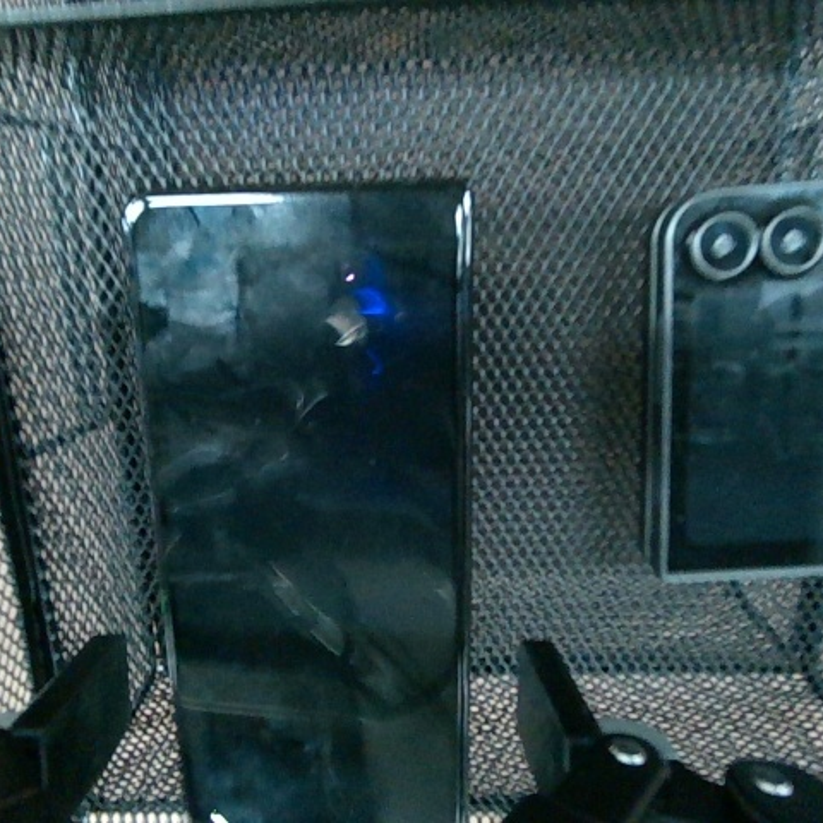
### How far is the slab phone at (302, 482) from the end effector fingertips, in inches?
1.9 inches

